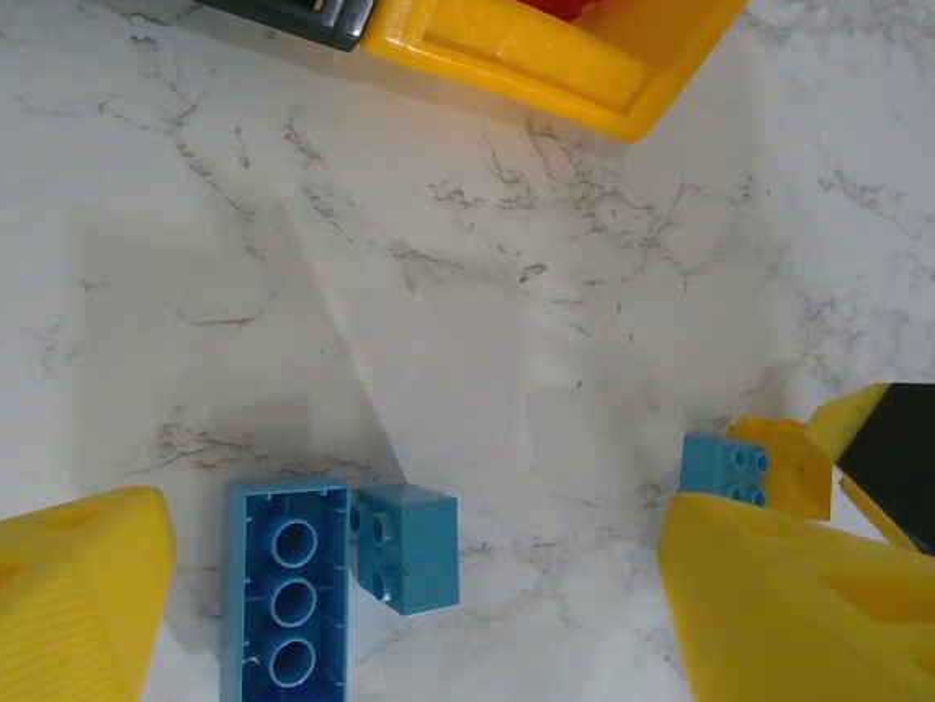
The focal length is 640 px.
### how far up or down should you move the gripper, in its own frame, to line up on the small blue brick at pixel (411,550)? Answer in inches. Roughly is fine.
down by 3 inches

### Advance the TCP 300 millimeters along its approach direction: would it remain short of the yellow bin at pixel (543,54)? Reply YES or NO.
NO

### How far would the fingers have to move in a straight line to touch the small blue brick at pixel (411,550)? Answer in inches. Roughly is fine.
4 inches

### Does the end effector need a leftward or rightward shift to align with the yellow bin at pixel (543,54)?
right

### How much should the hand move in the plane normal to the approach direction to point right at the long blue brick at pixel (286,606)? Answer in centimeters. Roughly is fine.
left by 4 centimeters, down by 8 centimeters

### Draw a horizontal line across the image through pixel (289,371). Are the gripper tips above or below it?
below

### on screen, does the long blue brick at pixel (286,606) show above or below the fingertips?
below

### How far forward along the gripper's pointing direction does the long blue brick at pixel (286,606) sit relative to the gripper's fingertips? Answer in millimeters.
47 millimeters

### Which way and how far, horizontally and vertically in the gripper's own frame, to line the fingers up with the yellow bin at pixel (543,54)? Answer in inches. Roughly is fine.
right by 2 inches, up by 2 inches

